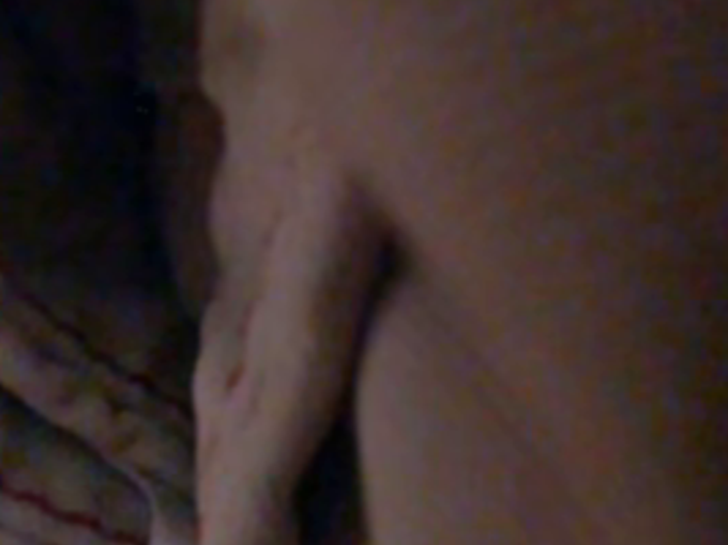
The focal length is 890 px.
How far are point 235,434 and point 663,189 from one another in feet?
0.15

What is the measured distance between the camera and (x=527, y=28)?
0.196 feet

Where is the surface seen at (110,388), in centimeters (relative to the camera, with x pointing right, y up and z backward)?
(-2.9, -1.3, -10.2)

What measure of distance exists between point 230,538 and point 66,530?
0.089ft

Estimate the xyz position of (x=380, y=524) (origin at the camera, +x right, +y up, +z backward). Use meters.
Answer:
(0.001, -0.022, -0.076)

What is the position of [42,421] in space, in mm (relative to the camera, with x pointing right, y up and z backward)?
(-37, -17, -101)

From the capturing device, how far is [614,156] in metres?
0.06

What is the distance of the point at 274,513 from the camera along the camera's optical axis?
0.08 m

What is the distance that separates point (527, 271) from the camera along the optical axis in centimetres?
6.4

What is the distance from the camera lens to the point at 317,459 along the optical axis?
0.277ft

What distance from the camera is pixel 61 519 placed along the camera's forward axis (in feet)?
0.33

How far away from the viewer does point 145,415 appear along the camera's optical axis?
0.10m

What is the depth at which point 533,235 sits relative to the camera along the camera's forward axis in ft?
0.21

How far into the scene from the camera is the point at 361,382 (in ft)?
0.26
